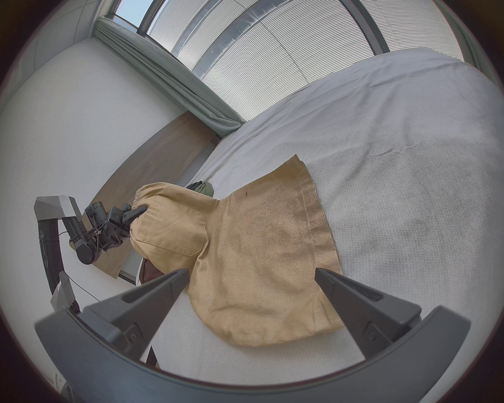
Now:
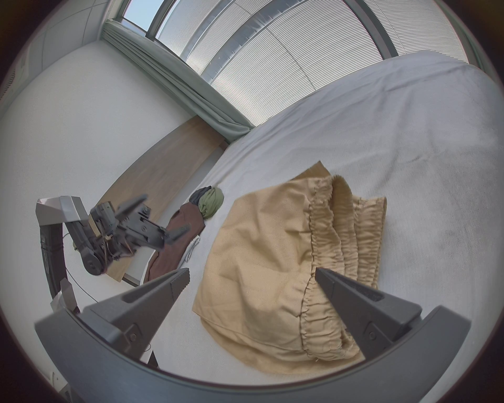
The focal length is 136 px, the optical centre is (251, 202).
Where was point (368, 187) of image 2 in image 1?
[339, 179]
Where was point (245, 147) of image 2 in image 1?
[235, 142]
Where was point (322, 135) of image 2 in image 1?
[305, 131]
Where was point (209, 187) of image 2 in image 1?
[200, 182]
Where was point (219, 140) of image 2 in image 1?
[211, 136]
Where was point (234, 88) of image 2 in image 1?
[225, 84]
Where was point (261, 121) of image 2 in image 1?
[252, 116]
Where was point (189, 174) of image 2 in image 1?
[181, 170]
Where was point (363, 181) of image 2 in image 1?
[335, 173]
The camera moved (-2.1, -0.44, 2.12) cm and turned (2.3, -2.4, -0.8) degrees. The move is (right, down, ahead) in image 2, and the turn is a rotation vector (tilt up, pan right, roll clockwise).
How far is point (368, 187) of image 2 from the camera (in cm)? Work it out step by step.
Same point in image 1: (339, 179)
Lens distortion: too large to triangulate
Estimated depth ≈ 13.7 cm
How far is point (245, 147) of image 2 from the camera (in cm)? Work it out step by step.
Same point in image 1: (235, 142)
Lens distortion: small
Corrected for the turn = (235, 142) rotated by (-2.3, 2.4, 0.8) degrees = (242, 148)
Parallax in x = 242 - 245 = -3 px, too small to triangulate
Estimated depth ≈ 75.2 cm
